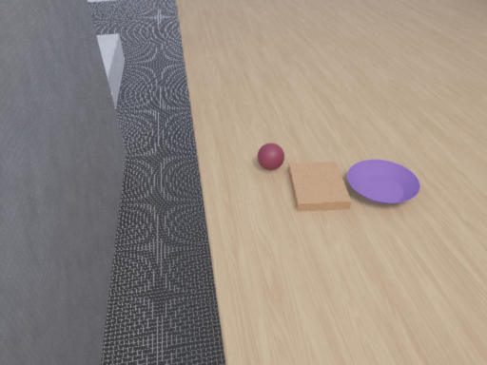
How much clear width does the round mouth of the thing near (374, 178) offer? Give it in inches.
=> 4
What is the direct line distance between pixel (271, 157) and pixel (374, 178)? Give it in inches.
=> 6
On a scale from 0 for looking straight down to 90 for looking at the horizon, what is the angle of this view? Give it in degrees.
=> 51
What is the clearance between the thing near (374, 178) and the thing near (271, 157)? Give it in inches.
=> 4
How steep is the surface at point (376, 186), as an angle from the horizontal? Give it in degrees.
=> 0
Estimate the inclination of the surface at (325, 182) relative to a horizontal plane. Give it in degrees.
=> 0
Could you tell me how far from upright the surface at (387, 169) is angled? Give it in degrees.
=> 46
